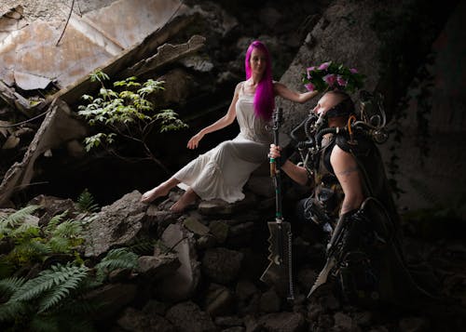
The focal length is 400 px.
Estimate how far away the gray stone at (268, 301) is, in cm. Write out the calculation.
Edges: (270, 289), (270, 312)
Real size ≈ 21.8 cm
Apparent size = 312 - 289 = 23 px
Depth = focal length · real size / apparent size = 400 · 21.8 / 23 = 379.1 cm
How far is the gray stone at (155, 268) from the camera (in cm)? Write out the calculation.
Edges: (136, 268), (180, 265)
Real size ≈ 40.4 cm
Apparent size = √((180 - 136)² + (268 - 265)²) = 44 px
Depth = focal length · real size / apparent size = 400 · 40.4 / 44 = 367.3 cm
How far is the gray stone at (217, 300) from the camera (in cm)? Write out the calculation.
Edges: (214, 284), (214, 316)
Real size ≈ 31.3 cm
Apparent size = 316 - 284 = 32 px
Depth = focal length · real size / apparent size = 400 · 31.3 / 32 = 391.2 cm
